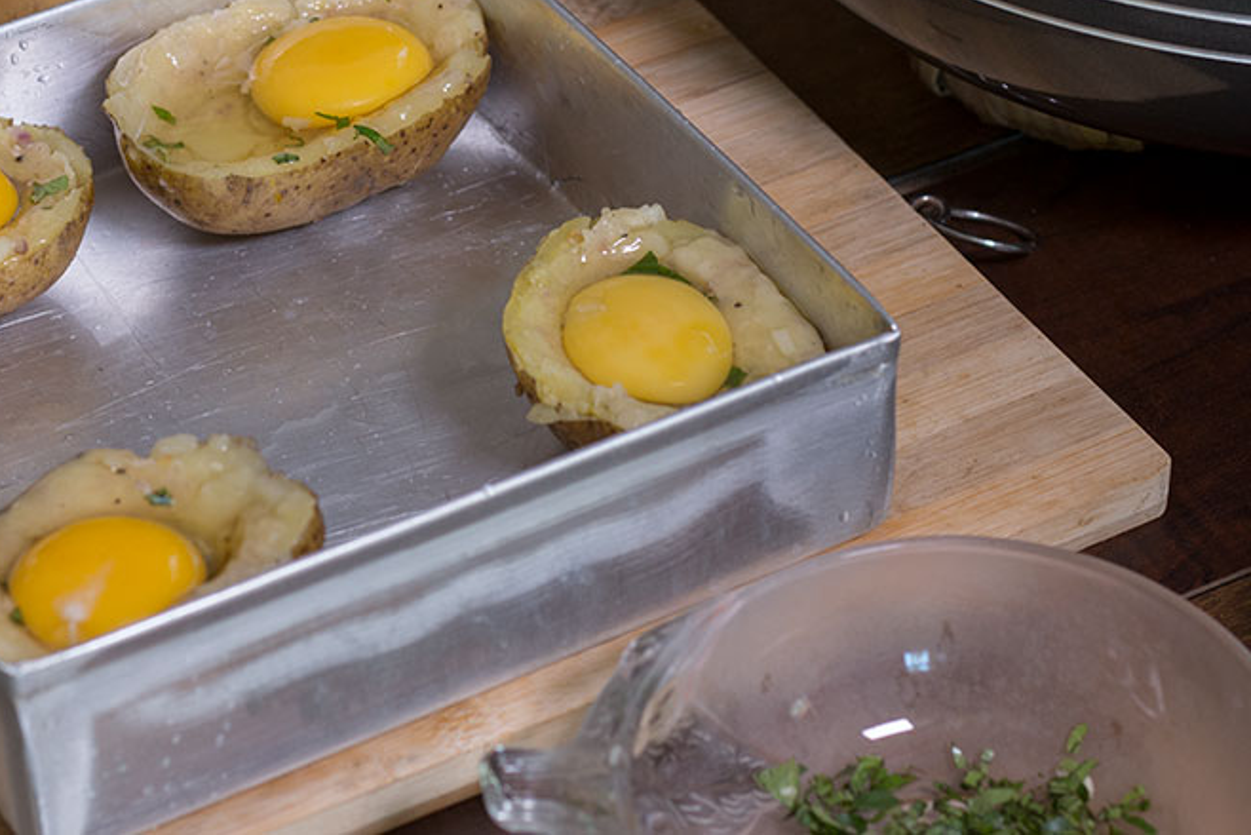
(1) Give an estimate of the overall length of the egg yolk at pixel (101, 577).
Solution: That's around 3.9 centimetres.
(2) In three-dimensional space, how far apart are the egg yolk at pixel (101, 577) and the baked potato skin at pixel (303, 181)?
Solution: Estimated: 13.1 centimetres.
